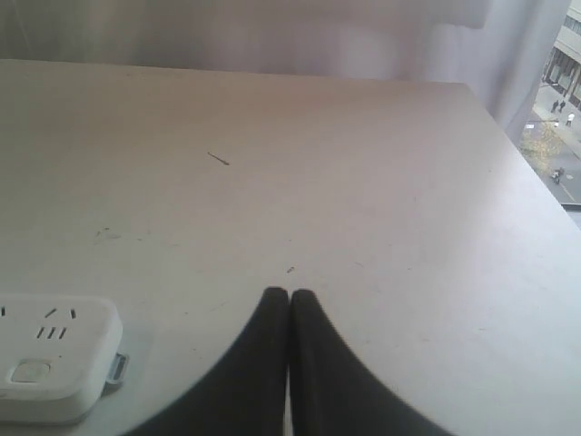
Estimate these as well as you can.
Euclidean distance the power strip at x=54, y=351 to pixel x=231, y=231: 6.7 inches
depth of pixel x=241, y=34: 28.3 inches
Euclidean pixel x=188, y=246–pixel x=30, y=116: 12.7 inches
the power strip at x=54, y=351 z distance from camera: 9.3 inches
